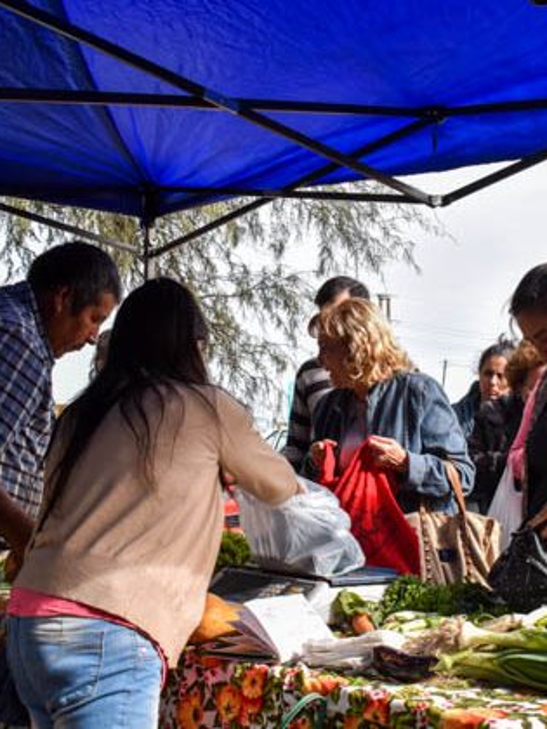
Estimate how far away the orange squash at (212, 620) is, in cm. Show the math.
Endpoints: (214, 593), (196, 642)
Actual size: about 12.2 cm
Size in pixels = sqrt((214 - 196)^2 + (642 - 593)^2) = 52 px
Focal length: about 1080 px
Depth = focal length * actual size / size in pixels = 1080 * 12.2 / 52 = 253.4 cm
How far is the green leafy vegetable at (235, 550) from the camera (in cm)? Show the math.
Endpoints: (230, 530), (230, 567)
Actual size: about 11.8 cm
Size in pixels = 567 - 530 = 37 px
Depth = focal length * actual size / size in pixels = 1080 * 11.8 / 37 = 344.4 cm
